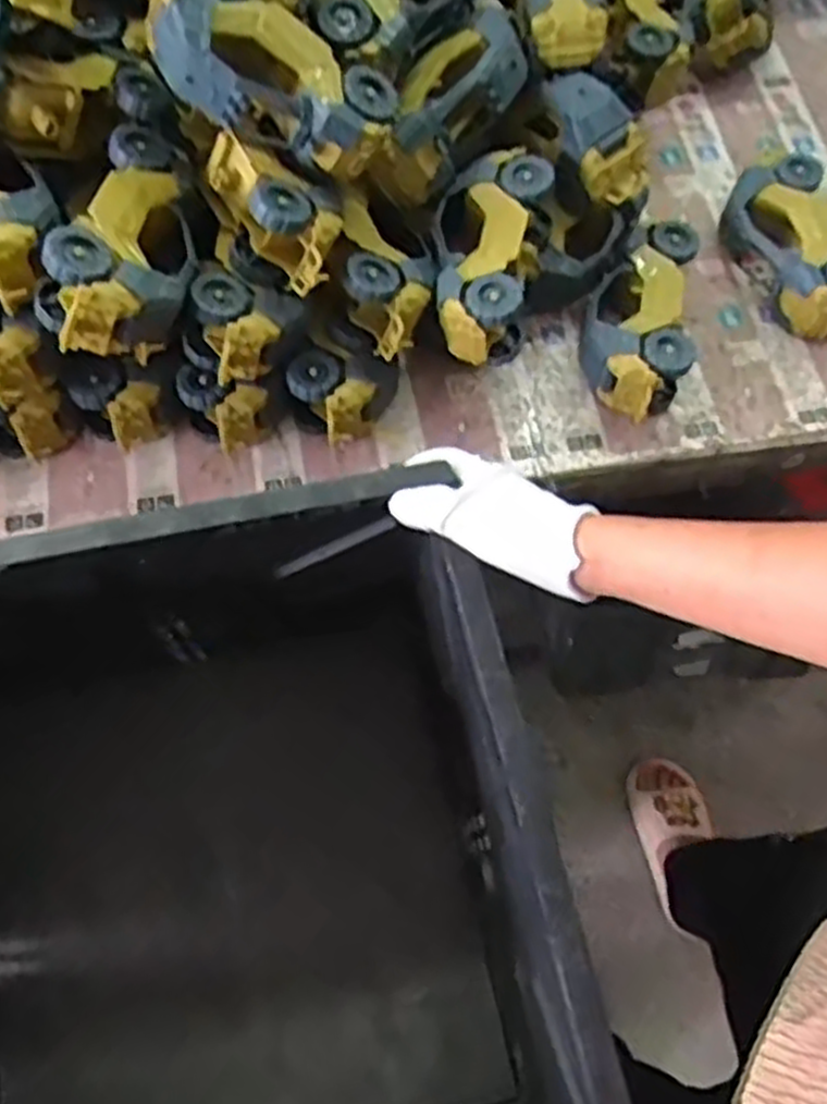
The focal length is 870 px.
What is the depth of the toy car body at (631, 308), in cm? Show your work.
Edge pixels: (641, 224), (637, 422)
Physical span ≈ 15.1 cm
Apparent span = √((641 - 637)² + (422 - 224)²) = 198 px
Distance = focal length × physical span / apparent span = 870 × 15.1 / 198 = 66.3 cm
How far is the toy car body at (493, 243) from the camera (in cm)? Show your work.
Edge pixels: (521, 147), (458, 361)
Physical span ≈ 15.9 cm
Apparent span = √((521 - 458)² + (361 - 147)²) = 223 px
Distance = focal length × physical span / apparent span = 870 × 15.9 / 223 = 62.0 cm
